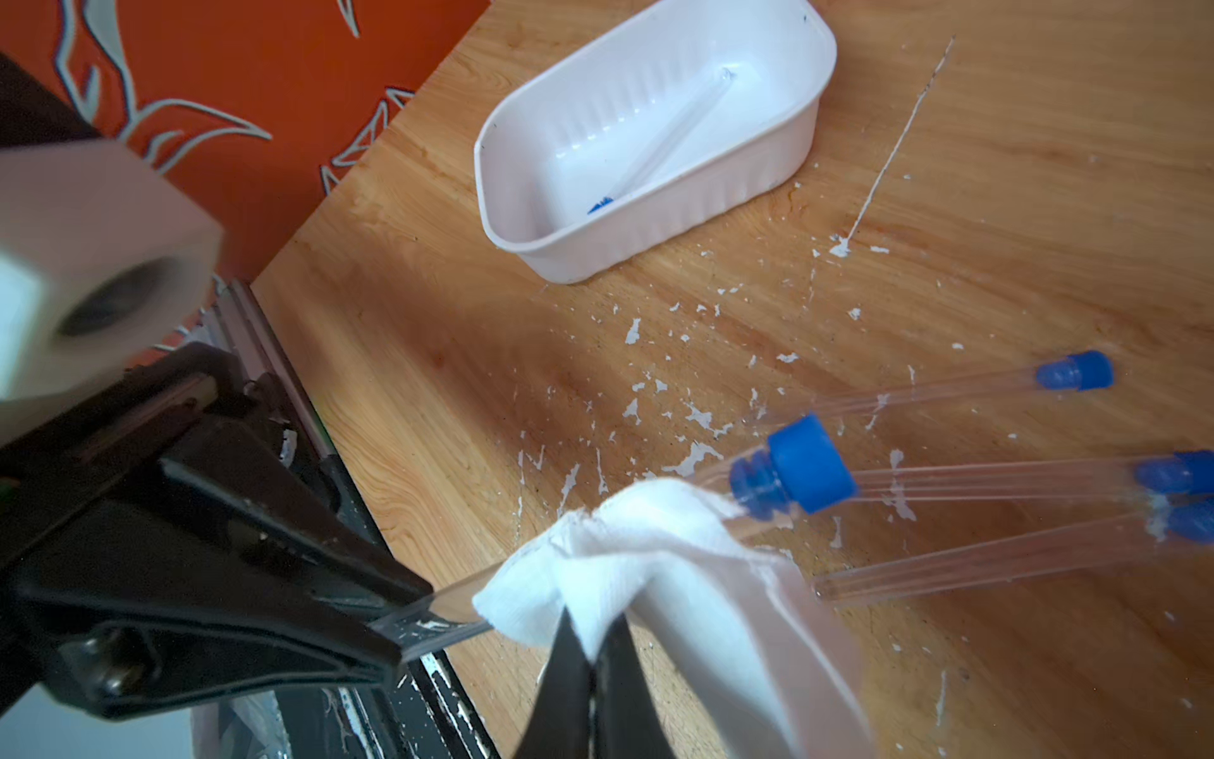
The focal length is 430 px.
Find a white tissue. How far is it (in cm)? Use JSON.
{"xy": [664, 560], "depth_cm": 8.5}
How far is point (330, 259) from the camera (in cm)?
49.8
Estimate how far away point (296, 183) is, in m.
0.574
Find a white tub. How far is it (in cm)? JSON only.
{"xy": [563, 138], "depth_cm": 39.0}
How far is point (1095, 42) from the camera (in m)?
0.257
